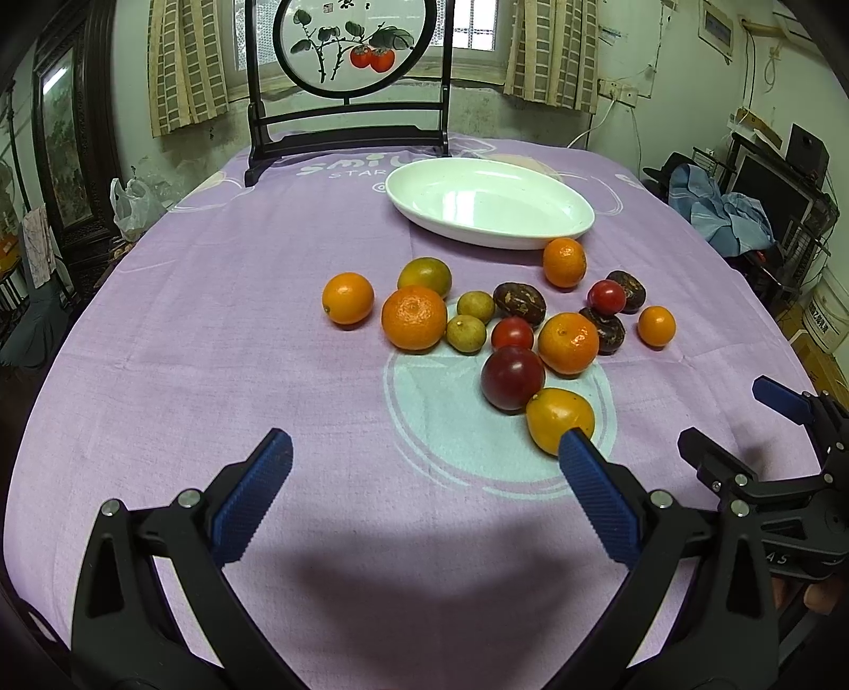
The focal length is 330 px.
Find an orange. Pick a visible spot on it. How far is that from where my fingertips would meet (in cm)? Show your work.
Where the fingertips would meet: at (423, 422), depth ~ 13.1 cm
Orange: at (414, 317), depth ~ 20.9 cm
Forward = object depth - fingertip depth = 20.9 - 13.1 = 7.8 cm
Right of the fingertips ~ -0.6 cm
Down from the fingertips ~ -4.7 cm
Straight-line distance = sqrt(forward**2 + right**2 + down**2) = sqrt(7.8**2 + (-0.6)**2 + (-4.7)**2) = 9.1 cm
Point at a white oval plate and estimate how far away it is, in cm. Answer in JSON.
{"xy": [482, 202], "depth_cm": 38.7}
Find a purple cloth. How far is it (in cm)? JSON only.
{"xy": [411, 557], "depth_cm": 13.2}
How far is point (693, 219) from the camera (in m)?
0.761
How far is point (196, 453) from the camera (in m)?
0.158
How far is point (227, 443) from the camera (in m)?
0.166
